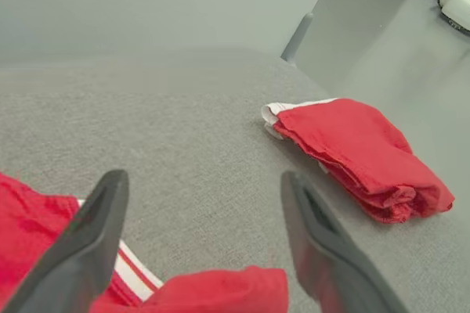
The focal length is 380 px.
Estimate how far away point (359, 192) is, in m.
0.33
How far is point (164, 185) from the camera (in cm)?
27.7
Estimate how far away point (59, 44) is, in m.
0.66
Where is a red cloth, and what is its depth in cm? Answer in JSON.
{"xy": [340, 130], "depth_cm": 37.0}
